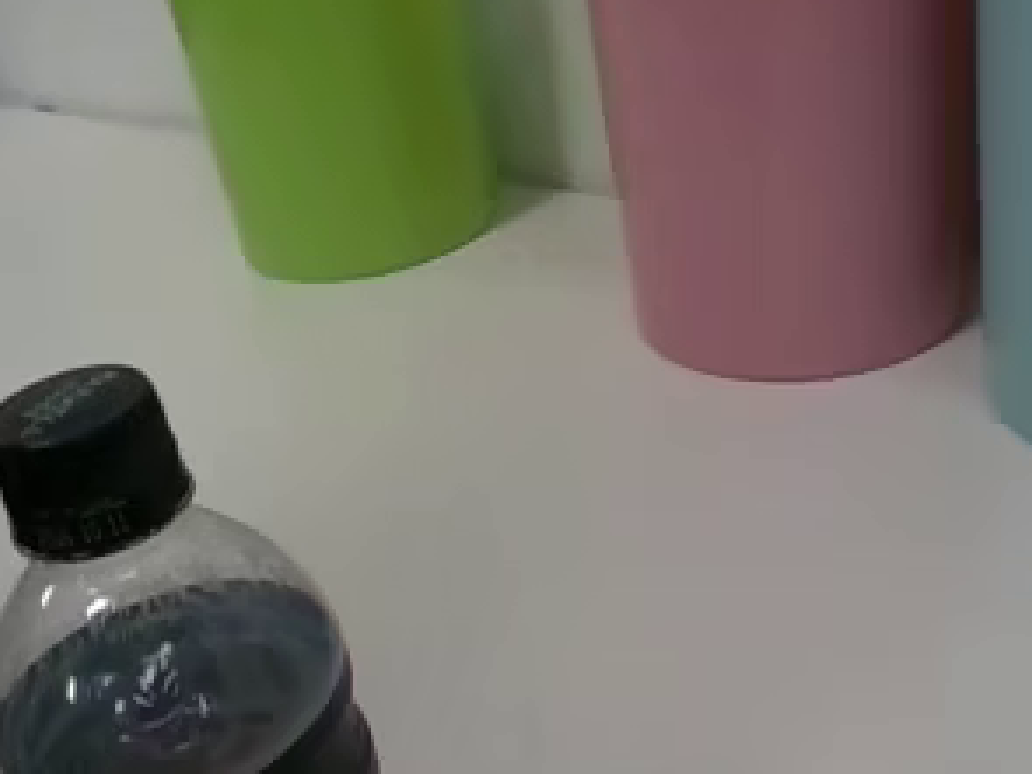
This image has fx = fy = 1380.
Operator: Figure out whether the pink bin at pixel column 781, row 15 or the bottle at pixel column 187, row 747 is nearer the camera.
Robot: the bottle
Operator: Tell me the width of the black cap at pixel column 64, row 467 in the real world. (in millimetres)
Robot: 29 mm
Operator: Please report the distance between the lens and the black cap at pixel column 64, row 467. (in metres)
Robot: 0.23 m
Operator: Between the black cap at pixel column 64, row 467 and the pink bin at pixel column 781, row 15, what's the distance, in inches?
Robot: 14 in
